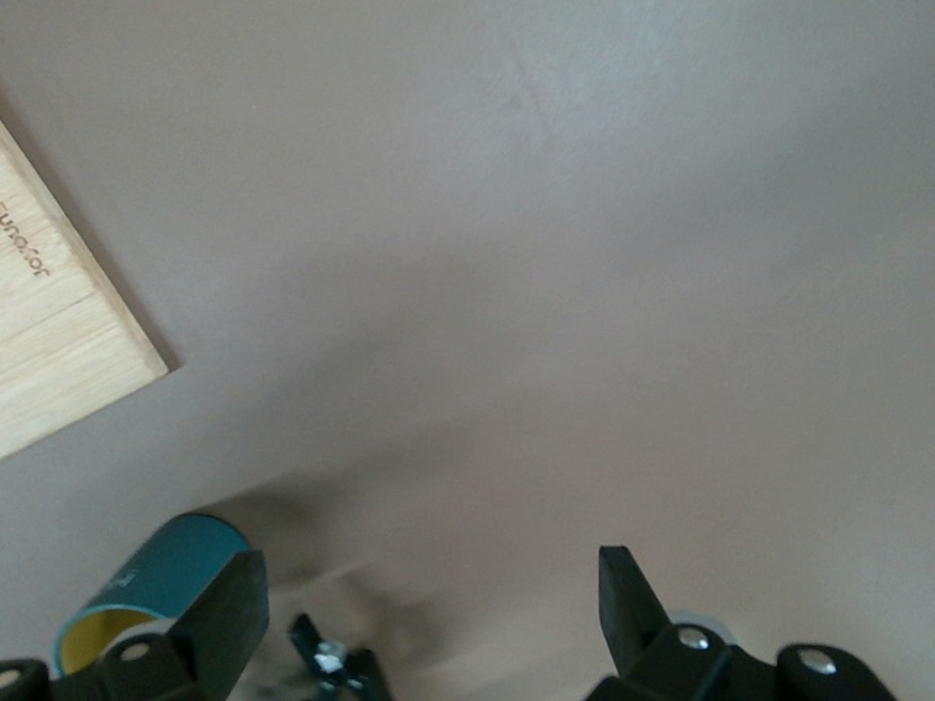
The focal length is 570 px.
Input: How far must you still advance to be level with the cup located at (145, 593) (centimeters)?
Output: Approx. 15 cm.
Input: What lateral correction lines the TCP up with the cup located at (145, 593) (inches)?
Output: Left 7 in.
